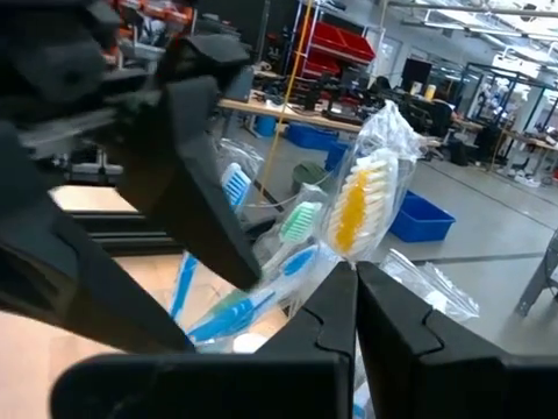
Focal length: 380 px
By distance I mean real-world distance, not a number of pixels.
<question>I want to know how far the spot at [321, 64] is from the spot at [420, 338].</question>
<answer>Approximately 442.3 cm.</answer>
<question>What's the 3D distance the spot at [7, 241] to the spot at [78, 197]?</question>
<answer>Approximately 46.9 cm.</answer>
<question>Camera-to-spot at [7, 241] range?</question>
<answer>Approximately 9.4 cm.</answer>
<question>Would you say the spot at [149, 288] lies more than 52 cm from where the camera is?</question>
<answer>No.</answer>
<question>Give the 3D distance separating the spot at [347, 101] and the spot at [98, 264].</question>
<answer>Approximately 280.3 cm.</answer>
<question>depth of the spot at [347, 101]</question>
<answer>Approximately 273.3 cm.</answer>
